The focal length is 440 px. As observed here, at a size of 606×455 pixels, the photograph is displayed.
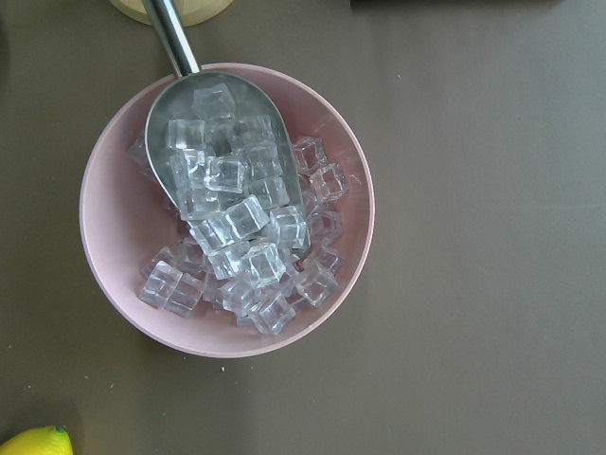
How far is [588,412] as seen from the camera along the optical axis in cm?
38.3

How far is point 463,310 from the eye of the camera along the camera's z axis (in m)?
0.388

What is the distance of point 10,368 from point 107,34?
31.2 cm

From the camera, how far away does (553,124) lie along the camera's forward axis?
0.397m

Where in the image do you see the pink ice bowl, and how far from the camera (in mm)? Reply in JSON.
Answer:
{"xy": [225, 209], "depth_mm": 306}

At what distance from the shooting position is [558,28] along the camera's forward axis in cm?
40.3

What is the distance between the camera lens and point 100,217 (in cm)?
31.0

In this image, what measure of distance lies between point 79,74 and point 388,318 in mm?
358

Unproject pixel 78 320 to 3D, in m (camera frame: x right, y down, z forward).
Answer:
(-0.200, 0.084, 0.387)

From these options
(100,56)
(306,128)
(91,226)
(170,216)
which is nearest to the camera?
(91,226)

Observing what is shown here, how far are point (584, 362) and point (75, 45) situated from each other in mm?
541

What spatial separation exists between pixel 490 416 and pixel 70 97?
1.550 feet

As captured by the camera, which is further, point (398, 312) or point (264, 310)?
point (398, 312)

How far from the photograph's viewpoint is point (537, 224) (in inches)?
15.43

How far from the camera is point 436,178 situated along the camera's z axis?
1.294ft

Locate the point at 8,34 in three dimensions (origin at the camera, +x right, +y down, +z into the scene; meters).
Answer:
(-0.273, -0.177, 0.403)

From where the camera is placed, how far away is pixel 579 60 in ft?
1.315

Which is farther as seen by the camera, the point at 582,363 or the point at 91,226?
the point at 582,363
